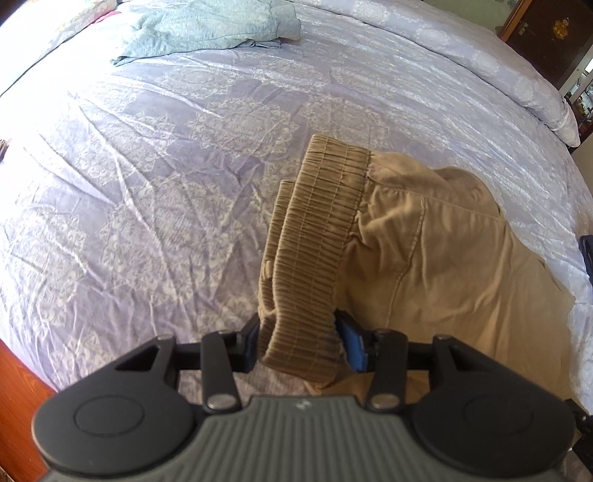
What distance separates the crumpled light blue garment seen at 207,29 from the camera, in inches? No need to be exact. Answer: 11in
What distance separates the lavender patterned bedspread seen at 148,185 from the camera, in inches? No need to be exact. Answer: 7in
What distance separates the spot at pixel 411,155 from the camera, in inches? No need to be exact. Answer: 11in
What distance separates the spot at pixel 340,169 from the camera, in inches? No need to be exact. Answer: 6in
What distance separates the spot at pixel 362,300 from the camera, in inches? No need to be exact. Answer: 6in
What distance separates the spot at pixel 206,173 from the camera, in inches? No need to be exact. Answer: 8in
